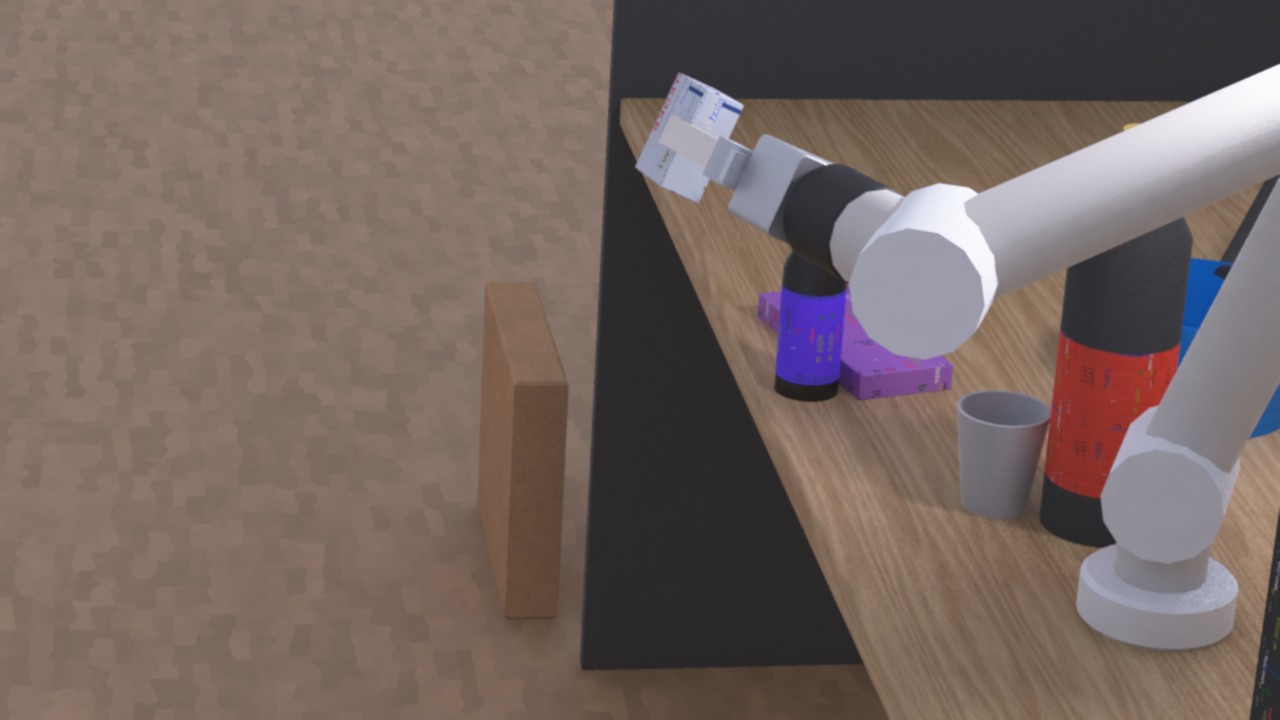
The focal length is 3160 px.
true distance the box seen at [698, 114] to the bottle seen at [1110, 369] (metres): 0.36
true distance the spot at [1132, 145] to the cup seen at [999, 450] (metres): 0.43
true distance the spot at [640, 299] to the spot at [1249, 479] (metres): 1.05
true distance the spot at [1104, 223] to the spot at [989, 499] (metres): 0.46
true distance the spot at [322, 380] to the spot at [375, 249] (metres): 0.52
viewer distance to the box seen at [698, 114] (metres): 2.18
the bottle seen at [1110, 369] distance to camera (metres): 2.29
